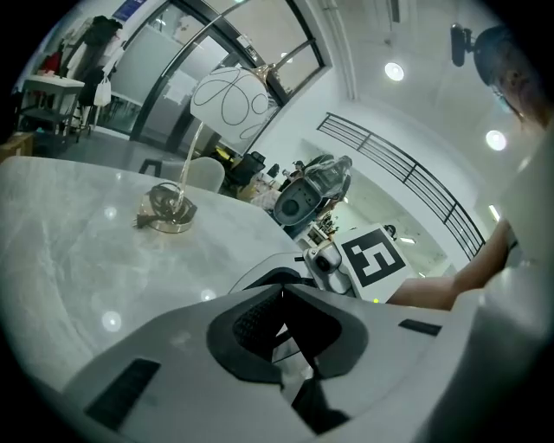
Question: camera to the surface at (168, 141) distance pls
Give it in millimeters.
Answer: ~1863 millimeters

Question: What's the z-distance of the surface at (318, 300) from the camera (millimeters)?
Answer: ~76 millimeters

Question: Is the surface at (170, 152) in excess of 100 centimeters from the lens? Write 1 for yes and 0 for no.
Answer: 1

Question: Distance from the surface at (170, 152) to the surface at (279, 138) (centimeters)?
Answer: ~258.1 centimeters

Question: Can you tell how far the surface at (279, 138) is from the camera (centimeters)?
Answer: ~308.6 centimeters

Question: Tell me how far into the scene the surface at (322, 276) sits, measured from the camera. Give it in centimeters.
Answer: ~13.7 centimeters

